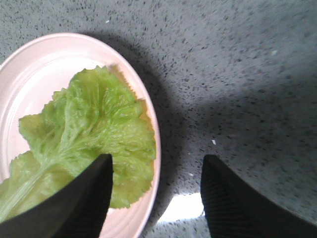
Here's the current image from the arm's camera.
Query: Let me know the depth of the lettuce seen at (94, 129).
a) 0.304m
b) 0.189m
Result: b
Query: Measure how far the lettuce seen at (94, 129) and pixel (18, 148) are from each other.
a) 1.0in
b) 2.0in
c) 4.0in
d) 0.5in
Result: c
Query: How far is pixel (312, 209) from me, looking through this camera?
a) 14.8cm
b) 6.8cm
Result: a
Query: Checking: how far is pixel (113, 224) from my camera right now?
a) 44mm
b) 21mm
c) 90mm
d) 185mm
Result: d
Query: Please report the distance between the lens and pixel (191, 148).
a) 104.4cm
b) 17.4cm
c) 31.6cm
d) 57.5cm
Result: b
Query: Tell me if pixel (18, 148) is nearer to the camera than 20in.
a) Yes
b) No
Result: a
